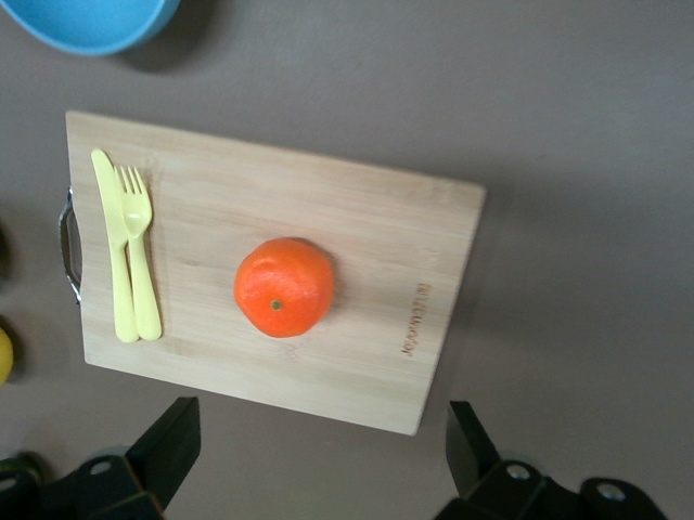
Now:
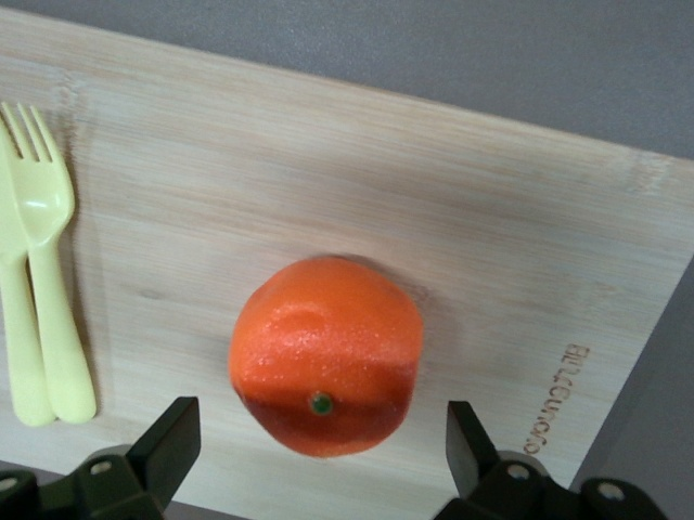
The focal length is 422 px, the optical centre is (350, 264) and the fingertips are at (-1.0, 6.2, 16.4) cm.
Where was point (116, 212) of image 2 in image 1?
[173, 219]
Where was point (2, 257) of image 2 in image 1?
[113, 244]
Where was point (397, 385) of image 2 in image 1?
[313, 297]
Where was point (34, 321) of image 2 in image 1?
[129, 281]
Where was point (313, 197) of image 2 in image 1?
[276, 208]
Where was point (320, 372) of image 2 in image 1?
[275, 290]
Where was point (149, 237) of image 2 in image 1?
[191, 232]
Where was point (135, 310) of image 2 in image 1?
[183, 272]
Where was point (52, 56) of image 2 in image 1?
[142, 142]
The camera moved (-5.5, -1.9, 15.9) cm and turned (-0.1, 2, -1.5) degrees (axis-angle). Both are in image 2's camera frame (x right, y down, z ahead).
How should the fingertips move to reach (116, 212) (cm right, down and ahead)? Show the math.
In image 1: (173, 219)
Lens distortion: small
Corrected for the turn = (173, 219) rotated by (0.1, -2, 1.5) degrees = (157, 213)
Parallax in x = 157 − 116 = 41 px
Pixels from centre = 157 − 350 = -193 px
Depth = (focal length × move right − pixels from centre × move ahead) ÷ parallax = (422 × (-5.5) − (-193) × 15.9) ÷ 41 = (-2321 − (-3068.7)) ÷ 41 = 747.7 ÷ 41 = 18.2 cm
Right of the camera = (x − centre x) × depth ÷ focal length = (116 − 350) × 18.2 ÷ 422 = -10.1 cm
Down from the camera = (y − centre y) × depth ÷ focal length = (212 − 264) × 18.2 ÷ 422 = -2.2 cm
From the fingertips = (right, down, depth) − fingertips = (-10.1, -2.2, 18.2) − (-1.0, 6.2, 16.4) = (-9.1, -8.4, 1.8) cm
Is that point where the fingertips would close? no
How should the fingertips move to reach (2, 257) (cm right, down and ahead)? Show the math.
In image 1: (113, 244)
Lens distortion: small
Corrected for the turn = (113, 244) rotated by (0.1, -2, 1.5) degrees = (94, 236)
Parallax in x = 94 − 2 = 92 px
Pixels from centre = 94 − 350 = -256 px
Depth = (focal length × move right − pixels from centre × move ahead) ÷ parallax = (422 × (-5.5) − (-256) × 15.9) ÷ 92 = (-2321 − (-4070.4)) ÷ 92 = 1749.4 ÷ 92 = 19.0 cm
Right of the camera ≈ -15.9 cm
Down from the camera ≈ -0.3 cm
From the fingertips = (right, down, depth) − fingertips = (-15.9, -0.3, 19.0) − (-1.0, 6.2, 16.4) = (-14.9, -6.5, 2.6) cm
Is that point where the fingertips would close? no
